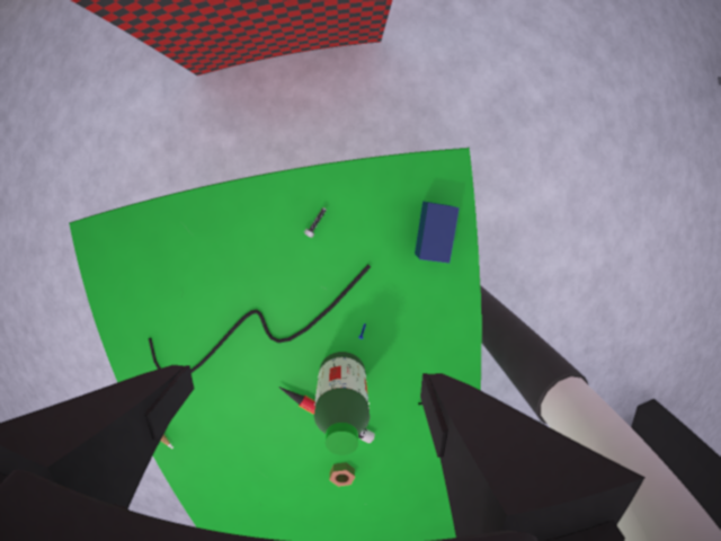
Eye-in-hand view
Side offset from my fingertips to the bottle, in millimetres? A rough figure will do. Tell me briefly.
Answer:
3 mm to the right.
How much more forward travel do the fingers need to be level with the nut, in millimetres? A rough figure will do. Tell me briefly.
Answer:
285 mm forward.
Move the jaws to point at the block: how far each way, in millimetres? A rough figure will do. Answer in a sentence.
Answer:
I'd say 98 mm to the right and 14 mm up.
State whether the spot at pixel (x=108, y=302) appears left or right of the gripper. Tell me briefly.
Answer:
Left, as far as I can tell.
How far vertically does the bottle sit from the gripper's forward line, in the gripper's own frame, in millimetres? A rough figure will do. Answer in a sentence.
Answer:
You need 136 mm down.
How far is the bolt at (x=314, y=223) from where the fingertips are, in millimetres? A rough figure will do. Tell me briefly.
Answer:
About 278 mm straight-line.
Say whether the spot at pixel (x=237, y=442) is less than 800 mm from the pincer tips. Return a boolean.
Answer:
True
